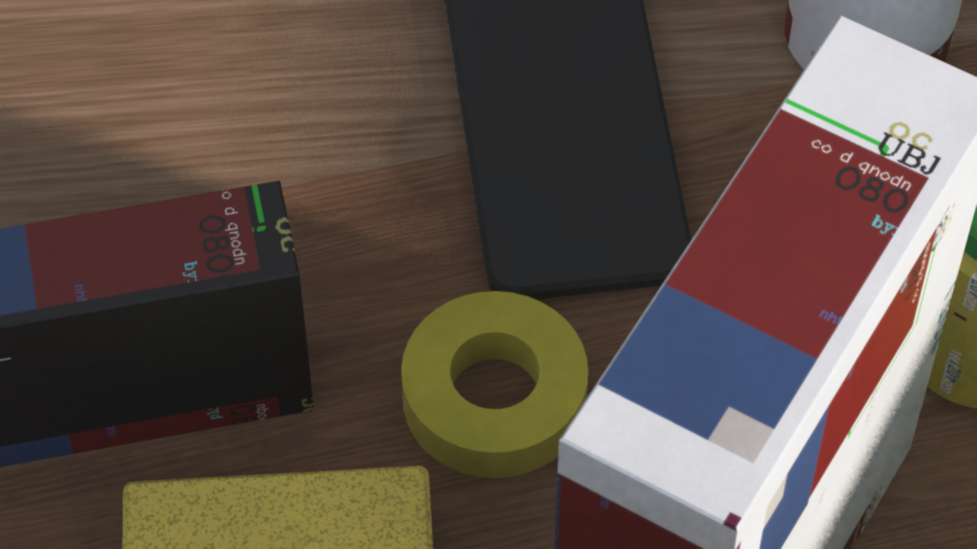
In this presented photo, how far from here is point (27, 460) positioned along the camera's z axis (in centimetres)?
98.7

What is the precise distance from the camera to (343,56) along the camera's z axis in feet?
3.57

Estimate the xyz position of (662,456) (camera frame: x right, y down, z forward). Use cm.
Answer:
(4.7, 4.9, 74.2)

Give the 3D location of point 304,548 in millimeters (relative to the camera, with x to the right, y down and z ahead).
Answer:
(-62, 92, 929)

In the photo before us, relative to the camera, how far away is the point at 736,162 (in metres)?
1.06

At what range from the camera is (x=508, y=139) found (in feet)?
3.46

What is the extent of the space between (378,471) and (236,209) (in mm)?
102

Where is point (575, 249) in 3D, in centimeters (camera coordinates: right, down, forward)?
(3.2, -0.9, 102.8)

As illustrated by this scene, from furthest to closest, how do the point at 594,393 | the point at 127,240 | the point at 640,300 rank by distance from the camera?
the point at 640,300 → the point at 127,240 → the point at 594,393

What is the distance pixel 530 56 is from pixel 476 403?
0.502 ft

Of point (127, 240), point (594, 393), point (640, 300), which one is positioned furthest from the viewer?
point (640, 300)

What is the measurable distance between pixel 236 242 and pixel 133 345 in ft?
0.17

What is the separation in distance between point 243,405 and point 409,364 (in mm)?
61

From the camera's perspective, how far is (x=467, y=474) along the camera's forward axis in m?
0.99

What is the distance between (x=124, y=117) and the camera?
107.1 centimetres

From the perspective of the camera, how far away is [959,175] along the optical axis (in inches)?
31.52

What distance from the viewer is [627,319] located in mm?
1021

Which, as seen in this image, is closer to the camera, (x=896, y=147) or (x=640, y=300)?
(x=896, y=147)

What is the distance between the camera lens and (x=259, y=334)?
3.112ft

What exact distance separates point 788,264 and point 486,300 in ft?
0.80

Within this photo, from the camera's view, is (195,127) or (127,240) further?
(195,127)

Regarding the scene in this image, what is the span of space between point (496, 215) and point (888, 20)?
16.3cm
